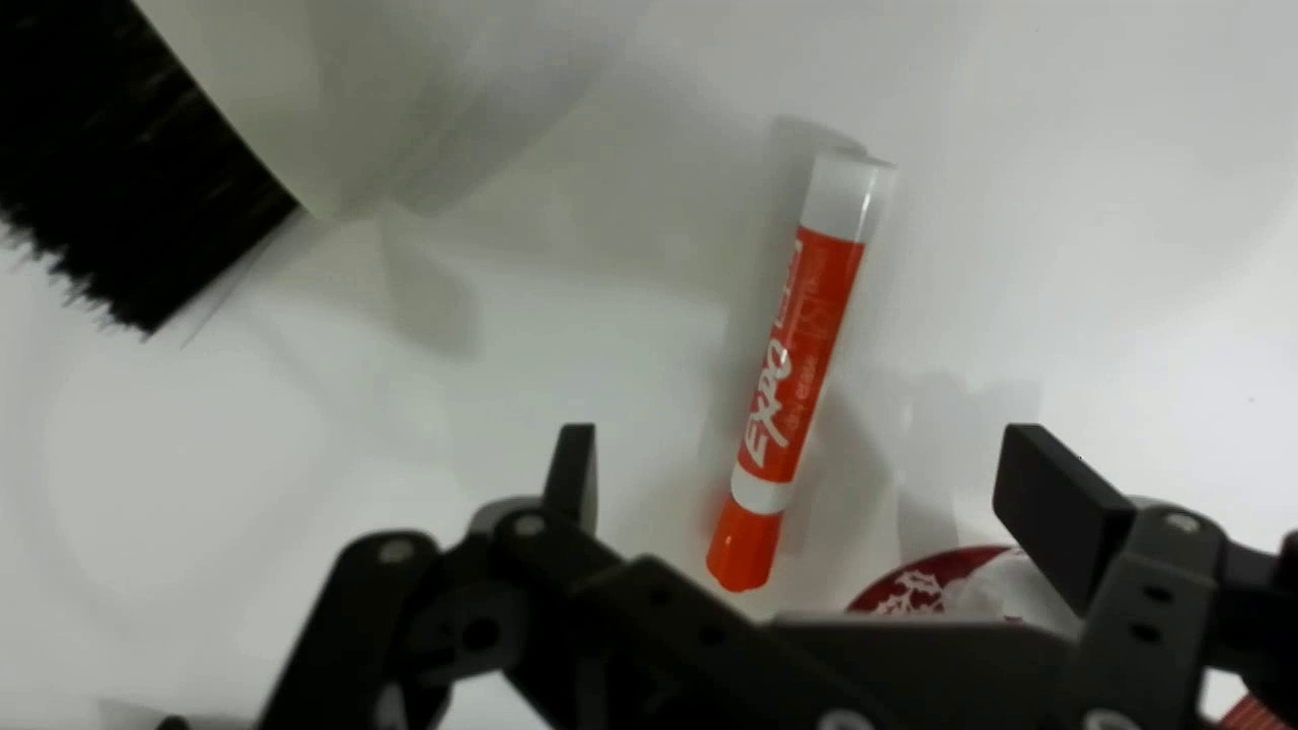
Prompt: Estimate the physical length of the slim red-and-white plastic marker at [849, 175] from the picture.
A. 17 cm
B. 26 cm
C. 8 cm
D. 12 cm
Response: D. 12 cm

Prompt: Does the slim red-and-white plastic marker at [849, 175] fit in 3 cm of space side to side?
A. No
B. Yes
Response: B. Yes

